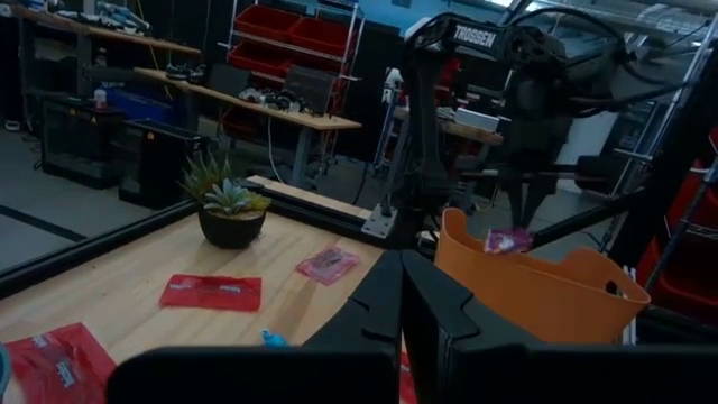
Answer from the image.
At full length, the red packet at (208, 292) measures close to 4in.
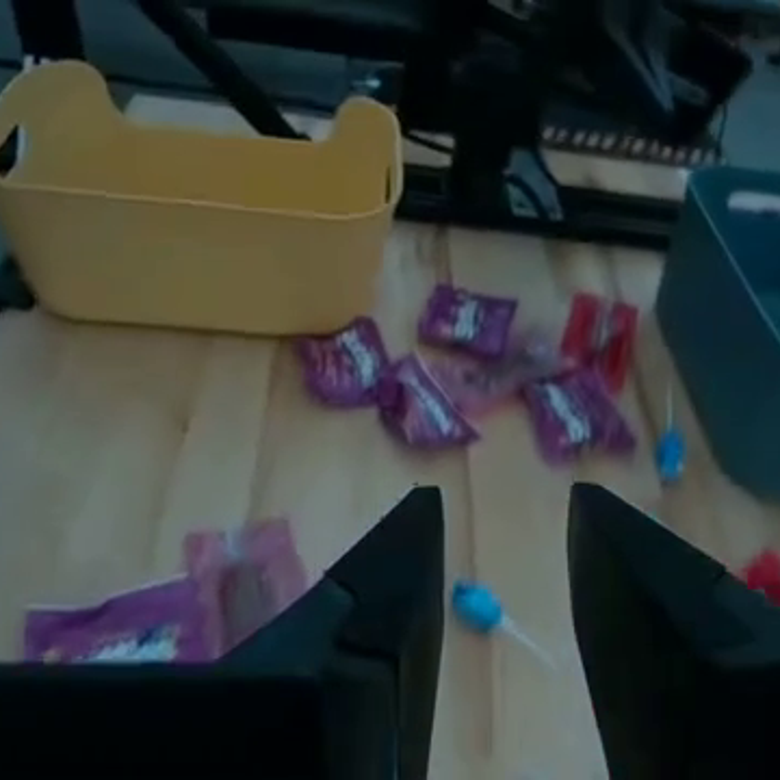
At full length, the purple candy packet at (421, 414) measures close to 3in.
